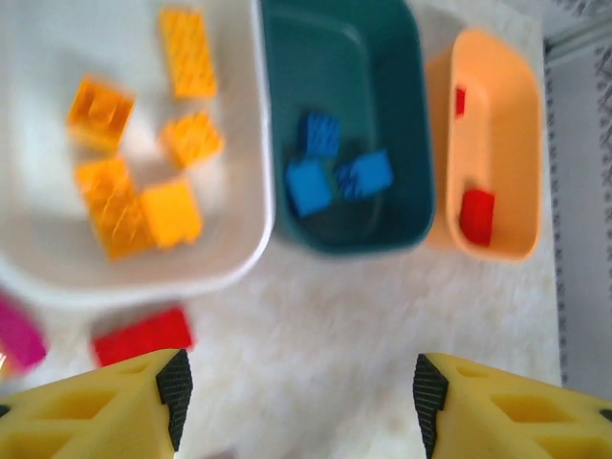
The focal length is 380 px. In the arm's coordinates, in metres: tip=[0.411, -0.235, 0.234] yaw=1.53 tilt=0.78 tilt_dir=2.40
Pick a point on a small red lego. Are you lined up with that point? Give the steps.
Small red lego: pixel (164, 330)
Spot straight below the gripper: (143, 306)
Error right in the image ≈ 0.012 m
Error up in the image ≈ -0.016 m
Image right, in the arm's axes = (cos(yaw), sin(yaw)) = (cos(1.53), sin(1.53)) = (0.041, 0.999)
Image up, in the arm's axes = (-sin(yaw), cos(yaw)) = (-0.999, 0.041)
Move = error right × image right + error up × image up = 0.012 × (0.041, 0.999) + (-0.016) × (-0.999, 0.041) = (0.016, 0.011) m
Target = tip + move = (0.411, -0.235) + (0.016, 0.011) = (0.427, -0.224) m
Length of the move = √(0.016² + 0.011²) = 0.019 m
Lined up (within 0.02 m)? 0.019 < 0.02, so yes
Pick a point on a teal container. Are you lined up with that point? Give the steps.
Teal container: pixel (345, 59)
Spot straight below the gripper: (143, 306)
Error right in the image ≈ 0.178 m
Error up in the image ≈ 0.242 m
Image right, in the arm's axes = (cos(yaw), sin(yaw)) = (cos(1.53), sin(1.53)) = (0.041, 0.999)
Image up, in the arm's axes = (-sin(yaw), cos(yaw)) = (-0.999, 0.041)
Move = error right × image right + error up × image up = 0.178 × (0.041, 0.999) + 0.242 × (-0.999, 0.041) = (-0.234, 0.188) m
Target = tip + move = (0.411, -0.235) + (-0.234, 0.188) = (0.177, -0.047) m
Length of the move = √((-0.234)² + 0.188²) = 0.300 m
Lined up (within 0.02 m)? 0.300 ≥ 0.02, so no
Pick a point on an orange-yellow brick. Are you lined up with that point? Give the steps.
Orange-yellow brick: pixel (187, 53)
Spot straight below the gripper: (143, 306)
Error right in the image ≈ 0.016 m
Error up in the image ≈ 0.189 m
Image right, in the arm's axes = (cos(yaw), sin(yaw)) = (cos(1.53), sin(1.53)) = (0.041, 0.999)
Image up, in the arm's axes = (-sin(yaw), cos(yaw)) = (-0.999, 0.041)
Move = error right × image right + error up × image up = 0.016 × (0.041, 0.999) + 0.189 × (-0.999, 0.041) = (-0.188, 0.024) m
Target = tip + move = (0.411, -0.235) + (-0.188, 0.024) = (0.223, -0.211) m
Length of the move = √((-0.188)² + 0.024²) = 0.190 m
Lined up (within 0.02 m)? 0.190 ≥ 0.02, so no
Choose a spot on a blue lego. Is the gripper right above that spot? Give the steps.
Blue lego: pixel (307, 182)
Spot straight below the gripper: (143, 306)
Error right in the image ≈ 0.116 m
Error up in the image ≈ 0.101 m
Image right, in the arm's axes = (cos(yaw), sin(yaw)) = (cos(1.53), sin(1.53)) = (0.041, 0.999)
Image up, in the arm's axes = (-sin(yaw), cos(yaw)) = (-0.999, 0.041)
Move = error right × image right + error up × image up = 0.116 × (0.041, 0.999) + 0.101 × (-0.999, 0.041) = (-0.096, 0.120) m
Target = tip + move = (0.411, -0.235) + (-0.096, 0.120) = (0.315, -0.115) m
Length of the move = √((-0.096)² + 0.120²) = 0.154 m
Lined up (within 0.02 m)? 0.154 ≥ 0.02, so no
